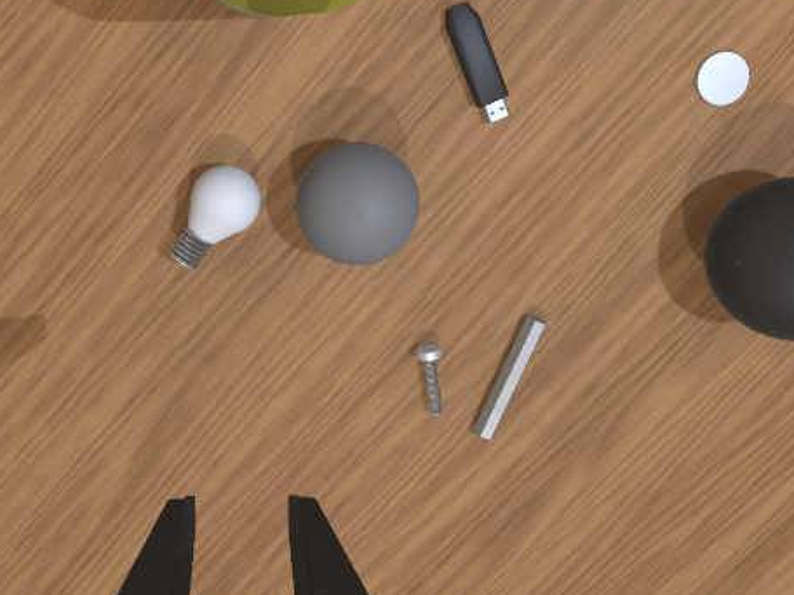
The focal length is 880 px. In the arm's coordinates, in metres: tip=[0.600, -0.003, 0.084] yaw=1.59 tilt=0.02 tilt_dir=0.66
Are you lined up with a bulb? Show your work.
Bulb: pixel (216, 213)
Going straight down, the gripper lands at: (236, 255)
Error right in the image ≈ -0.007 m
Error up in the image ≈ 0.021 m
Image right, in the arm's axes = (cos(yaw), sin(yaw)) = (cos(1.59), sin(1.59)) = (-0.019, 1.000)
Image up, in the arm's axes = (-sin(yaw), cos(yaw)) = (-1.000, -0.019)
Move = error right · image right + error up · image up = -0.007 · (-0.019, 1.000) + 0.021 · (-1.000, -0.019) = (-0.021, -0.007) m
Target = tip + move = (0.600, -0.003) + (-0.021, -0.007) = (0.579, -0.010) m
Distance to move = √((-0.021)² + (-0.007)²) = 0.022 m
Lined up (within 0.02 m)? 0.022 ≥ 0.02, so no
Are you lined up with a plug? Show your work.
Plug: pixel (477, 61)
Going straight down, the gripper lands at: (236, 255)
Error right in the image ≈ 0.083 m
Error up in the image ≈ 0.071 m
Image right, in the arm's axes = (cos(yaw), sin(yaw)) = (cos(1.59), sin(1.59)) = (-0.019, 1.000)
Image up, in the arm's axes = (-sin(yaw), cos(yaw)) = (-1.000, -0.019)
Move = error right · image right + error up · image up = 0.083 · (-0.019, 1.000) + 0.071 · (-1.000, -0.019) = (-0.073, 0.082) m
Target = tip + move = (0.600, -0.003) + (-0.073, 0.082) = (0.527, 0.079) m
Distance to move = √((-0.073)² + 0.082²) = 0.110 m
Lined up (within 0.02 m)? 0.110 ≥ 0.02, so no
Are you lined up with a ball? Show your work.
Ball: pixel (357, 204)
Going straight down, the gripper lands at: (236, 255)
Error right in the image ≈ 0.039 m
Error up in the image ≈ 0.028 m
Image right, in the arm's axes = (cos(yaw), sin(yaw)) = (cos(1.59), sin(1.59)) = (-0.019, 1.000)
Image up, in the arm's axes = (-sin(yaw), cos(yaw)) = (-1.000, -0.019)
Move = error right · image right + error up · image up = 0.039 · (-0.019, 1.000) + 0.028 · (-1.000, -0.019) = (-0.029, 0.038) m
Target = tip + move = (0.600, -0.003) + (-0.029, 0.038) = (0.571, 0.035) m
Distance to move = √((-0.029)² + 0.038²) = 0.048 m
Lined up (within 0.02 m)? 0.048 ≥ 0.02, so no
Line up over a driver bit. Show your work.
Driver bit: pixel (509, 376)
Going straight down, the gripper lands at: (236, 255)
Error right in the image ≈ 0.103 m
Error up in the image ≈ -0.045 m
Image right, in the arm's axes = (cos(yaw), sin(yaw)) = (cos(1.59), sin(1.59)) = (-0.019, 1.000)
Image up, in the arm's axes = (-sin(yaw), cos(yaw)) = (-1.000, -0.019)
Move = error right · image right + error up · image up = 0.103 · (-0.019, 1.000) + (-0.045) · (-1.000, -0.019) = (0.043, 0.104) m
Target = tip + move = (0.600, -0.003) + (0.043, 0.104) = (0.643, 0.101) m
Distance to move = √(0.043² + 0.104²) = 0.113 m
Lined up to begin with (within 0.02 m)? 0.113 ≥ 0.02, so no
